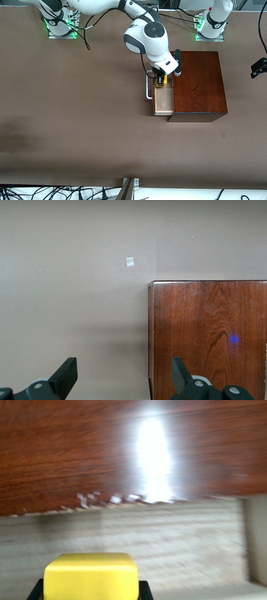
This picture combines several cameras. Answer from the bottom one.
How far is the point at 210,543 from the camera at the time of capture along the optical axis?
0.25 m

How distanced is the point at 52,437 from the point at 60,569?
0.246ft

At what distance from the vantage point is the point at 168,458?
157 mm

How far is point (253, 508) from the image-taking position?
0.25 metres

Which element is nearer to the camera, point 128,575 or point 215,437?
point 128,575

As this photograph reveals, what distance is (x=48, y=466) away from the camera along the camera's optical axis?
0.14m

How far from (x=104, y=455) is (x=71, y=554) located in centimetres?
6.9

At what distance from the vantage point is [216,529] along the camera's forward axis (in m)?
0.25

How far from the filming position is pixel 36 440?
0.14 m

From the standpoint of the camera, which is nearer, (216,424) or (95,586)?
(95,586)

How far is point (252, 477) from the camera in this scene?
0.539ft

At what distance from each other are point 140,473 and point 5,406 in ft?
0.29

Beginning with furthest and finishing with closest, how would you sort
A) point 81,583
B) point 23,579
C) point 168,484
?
point 23,579 → point 168,484 → point 81,583

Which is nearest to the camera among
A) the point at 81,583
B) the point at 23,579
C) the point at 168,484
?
the point at 81,583

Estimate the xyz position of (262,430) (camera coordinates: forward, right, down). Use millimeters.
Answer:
(167, 80, -44)

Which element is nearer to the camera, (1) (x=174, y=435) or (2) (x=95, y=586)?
(2) (x=95, y=586)

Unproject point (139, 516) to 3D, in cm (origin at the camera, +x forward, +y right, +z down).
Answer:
(23.6, 0.5, 1.5)

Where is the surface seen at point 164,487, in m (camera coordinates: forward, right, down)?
(0.155, 0.018, -0.007)

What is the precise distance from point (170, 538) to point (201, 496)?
90 mm

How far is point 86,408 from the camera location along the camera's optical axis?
0.15 metres

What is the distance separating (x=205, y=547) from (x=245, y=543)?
4.0 centimetres

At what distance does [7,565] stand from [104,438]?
0.15 metres

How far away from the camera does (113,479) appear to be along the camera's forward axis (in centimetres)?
15.1
